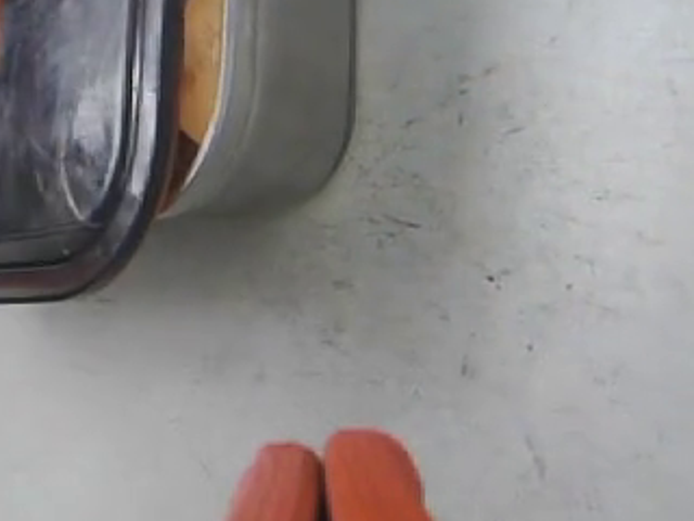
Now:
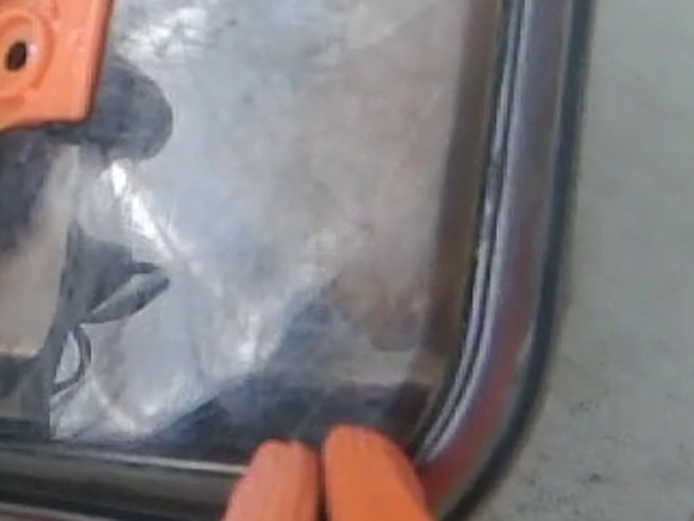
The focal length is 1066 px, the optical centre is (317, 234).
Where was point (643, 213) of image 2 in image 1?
out of view
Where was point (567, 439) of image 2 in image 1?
[391, 106]
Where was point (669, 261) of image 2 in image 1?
out of view
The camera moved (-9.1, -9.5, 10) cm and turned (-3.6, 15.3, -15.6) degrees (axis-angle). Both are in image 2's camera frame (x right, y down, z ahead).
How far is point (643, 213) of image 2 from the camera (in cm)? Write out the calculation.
In image 1: out of view, so can't triangulate
Depth by eye ~ 19.5 cm
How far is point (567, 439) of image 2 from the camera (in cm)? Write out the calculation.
In image 1: (391, 106)
Lens distortion: small
Corrected for the turn = (391, 106) rotated by (3.6, -15.3, 15.6) degrees = (148, 22)
Shift in x = 148 - 567 = -419 px
Pixels from centre = 148 - 317 = -169 px
Depth = (focal length * move right - pixels from centre * move ahead) / shift = (1066 * (-9.1) - (-169) * 10) / (-419) = (-9700.6 - (-1690)) / (-419) = -8010.6 / (-419) = 19.1 cm
